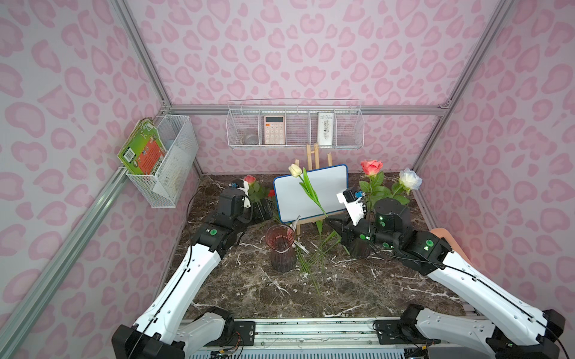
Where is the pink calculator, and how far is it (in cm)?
(274, 126), 95.6 cm
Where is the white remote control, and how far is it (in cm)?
(325, 121), 93.9 cm
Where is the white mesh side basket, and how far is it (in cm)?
(162, 188), 73.2 cm
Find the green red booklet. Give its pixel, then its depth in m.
(143, 153), 0.730 m
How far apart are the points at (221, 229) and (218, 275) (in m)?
0.444
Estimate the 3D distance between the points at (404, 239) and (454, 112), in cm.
78.9
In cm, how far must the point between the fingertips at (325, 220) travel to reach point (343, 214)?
6.5
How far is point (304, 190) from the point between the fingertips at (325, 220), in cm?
11.0
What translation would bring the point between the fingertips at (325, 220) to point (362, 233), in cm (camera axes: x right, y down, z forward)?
7.9, 2.1, -9.5
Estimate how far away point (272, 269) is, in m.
0.887
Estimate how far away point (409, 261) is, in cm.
46.8
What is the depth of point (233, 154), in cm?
118.3
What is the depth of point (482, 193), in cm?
84.1
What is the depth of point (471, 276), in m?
0.431
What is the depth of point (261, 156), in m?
1.194
